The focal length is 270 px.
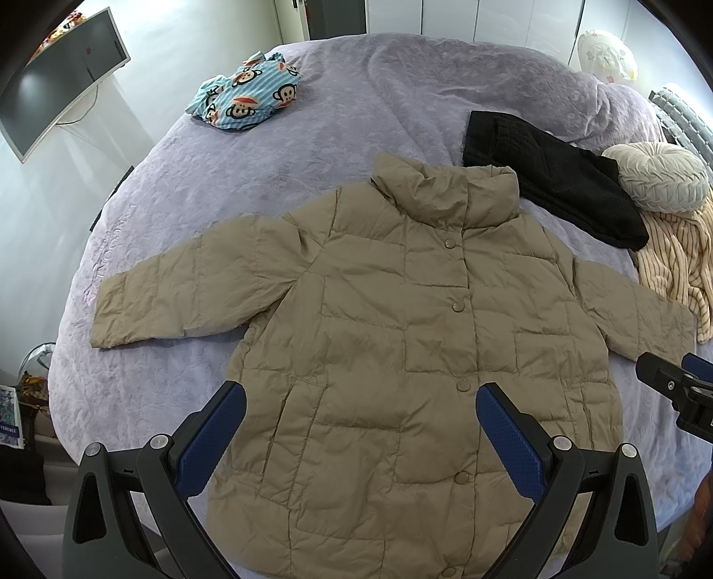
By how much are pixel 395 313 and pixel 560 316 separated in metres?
0.236

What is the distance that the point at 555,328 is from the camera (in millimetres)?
292

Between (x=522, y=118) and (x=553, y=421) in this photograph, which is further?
(x=522, y=118)

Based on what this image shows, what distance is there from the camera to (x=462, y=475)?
0.744 ft

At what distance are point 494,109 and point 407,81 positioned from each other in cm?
28.9

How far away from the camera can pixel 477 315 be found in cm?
30.5

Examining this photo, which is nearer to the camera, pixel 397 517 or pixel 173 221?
pixel 397 517

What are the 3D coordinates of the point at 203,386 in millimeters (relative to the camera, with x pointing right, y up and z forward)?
(-199, -107, 307)

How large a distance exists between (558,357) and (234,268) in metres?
0.434

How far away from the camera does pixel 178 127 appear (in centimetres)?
60.2

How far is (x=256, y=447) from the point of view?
253 millimetres

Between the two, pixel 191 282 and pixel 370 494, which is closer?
pixel 370 494

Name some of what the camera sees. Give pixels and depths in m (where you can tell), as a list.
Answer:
- blue monkey-print cloth (245, 94): 0.504 m
- bed (339, 125): 0.538 m
- monitor (58, 76)

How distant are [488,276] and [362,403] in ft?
0.739

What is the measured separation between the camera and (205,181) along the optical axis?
478 millimetres

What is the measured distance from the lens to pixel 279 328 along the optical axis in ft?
0.999

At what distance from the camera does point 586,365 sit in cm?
27.0

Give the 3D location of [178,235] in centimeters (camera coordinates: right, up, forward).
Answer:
(-32.5, 12.6, 41.3)
